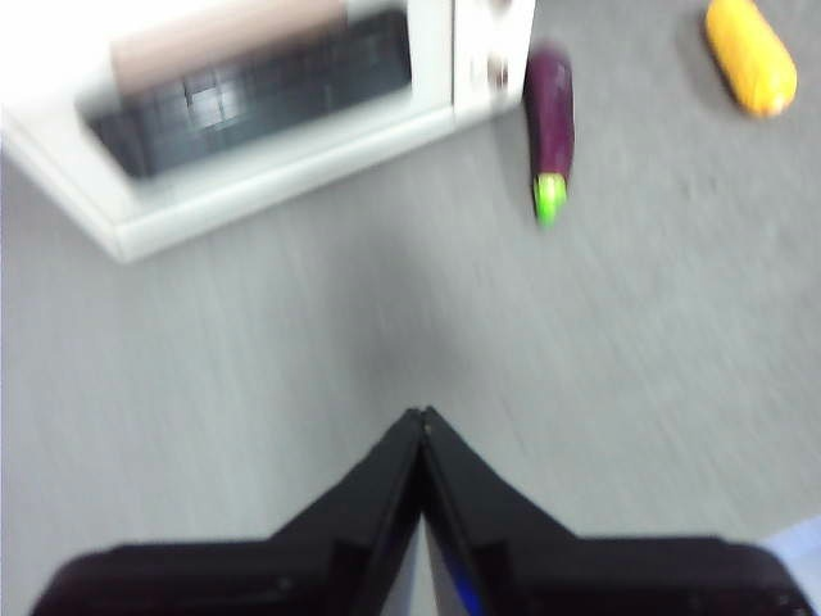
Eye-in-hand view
<question>Ignoring left-right and up-down, how far ahead of the fingers along the gripper's pointing direction is the oven? (in millimeters) Number only.</question>
<answer>328</answer>
<question>Determine the left-right offset of the oven from the fingertips. (in millimeters)</question>
<answer>left: 115</answer>
